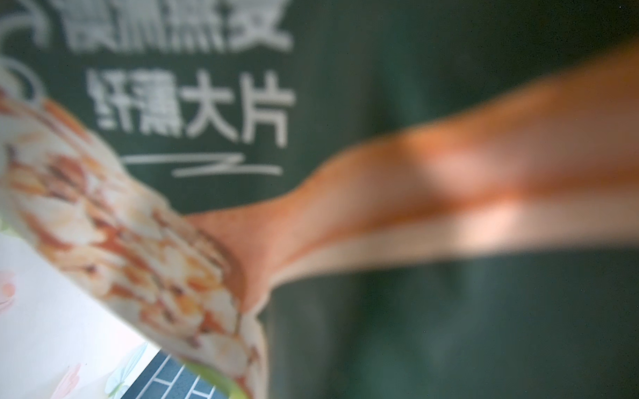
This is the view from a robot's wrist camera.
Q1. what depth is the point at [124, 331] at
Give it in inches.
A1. About 13.9 inches from the camera.

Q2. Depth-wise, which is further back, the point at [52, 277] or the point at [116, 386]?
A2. The point at [116, 386], by depth.

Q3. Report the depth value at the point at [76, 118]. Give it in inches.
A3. Looks like 2.5 inches.

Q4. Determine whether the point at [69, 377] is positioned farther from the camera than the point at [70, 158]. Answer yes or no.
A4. yes

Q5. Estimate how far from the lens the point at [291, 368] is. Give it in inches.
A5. 3.0 inches.

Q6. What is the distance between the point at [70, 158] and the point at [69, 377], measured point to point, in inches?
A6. Looks like 14.5 inches.

